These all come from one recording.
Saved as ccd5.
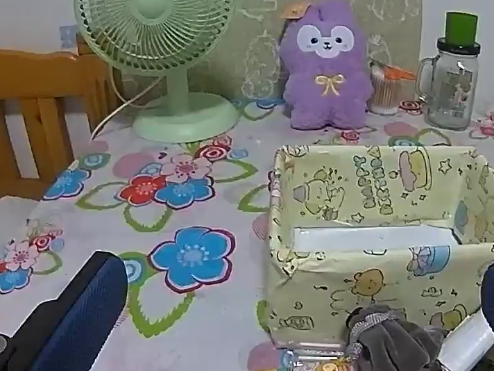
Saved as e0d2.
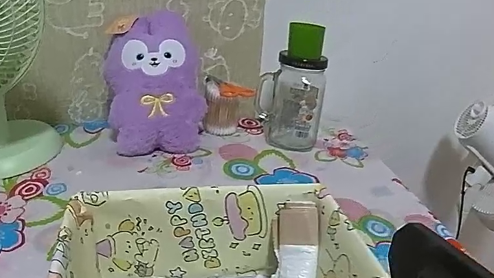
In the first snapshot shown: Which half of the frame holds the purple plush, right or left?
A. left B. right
B
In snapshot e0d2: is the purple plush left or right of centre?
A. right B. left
B
